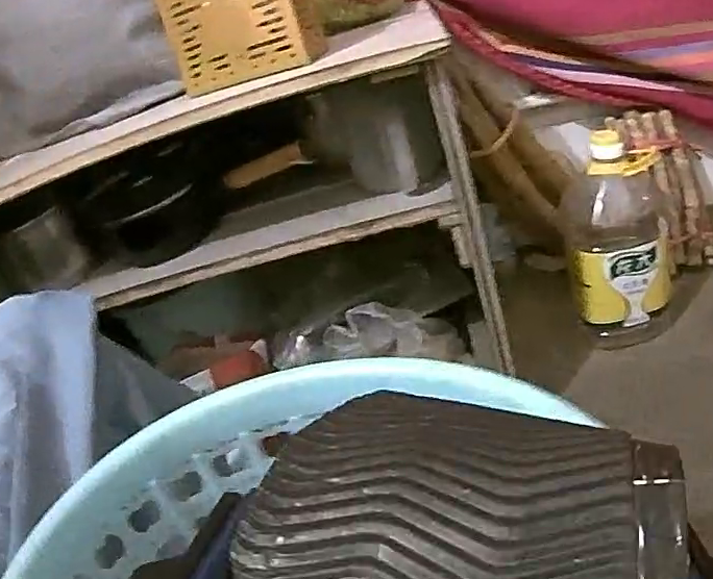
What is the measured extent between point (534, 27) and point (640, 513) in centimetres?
100.7

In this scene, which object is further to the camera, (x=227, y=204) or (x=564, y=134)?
(x=564, y=134)

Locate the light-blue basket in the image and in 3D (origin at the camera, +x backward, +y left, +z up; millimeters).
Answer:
(53, 574), at (-228, 129, -113)

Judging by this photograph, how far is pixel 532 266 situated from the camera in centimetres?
114.7

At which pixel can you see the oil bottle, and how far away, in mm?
(621, 246), 901 mm

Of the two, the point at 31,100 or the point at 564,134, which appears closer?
the point at 31,100

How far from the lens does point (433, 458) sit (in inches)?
4.04

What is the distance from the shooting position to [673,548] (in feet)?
0.28

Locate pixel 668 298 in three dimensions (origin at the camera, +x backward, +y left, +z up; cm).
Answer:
(-95.4, -50.0, -0.8)

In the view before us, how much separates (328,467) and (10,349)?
43.5 centimetres

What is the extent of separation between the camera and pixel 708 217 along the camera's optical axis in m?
1.15

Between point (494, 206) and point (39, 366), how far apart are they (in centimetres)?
79.2

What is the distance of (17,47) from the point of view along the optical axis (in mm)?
729

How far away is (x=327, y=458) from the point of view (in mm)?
107

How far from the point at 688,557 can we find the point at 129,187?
0.86m

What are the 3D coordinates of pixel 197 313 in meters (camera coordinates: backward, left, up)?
(-1.040, 0.262, -0.037)

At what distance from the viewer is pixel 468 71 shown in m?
0.98

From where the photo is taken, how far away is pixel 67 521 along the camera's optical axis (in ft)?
0.78

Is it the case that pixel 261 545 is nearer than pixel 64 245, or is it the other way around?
pixel 261 545
